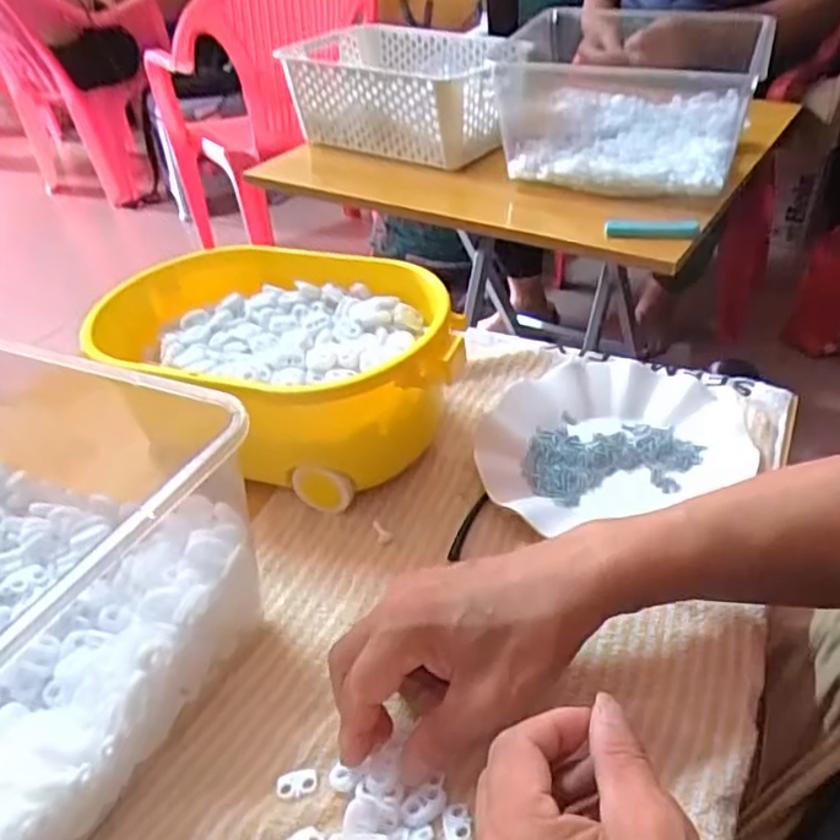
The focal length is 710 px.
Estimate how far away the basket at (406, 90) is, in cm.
96.9
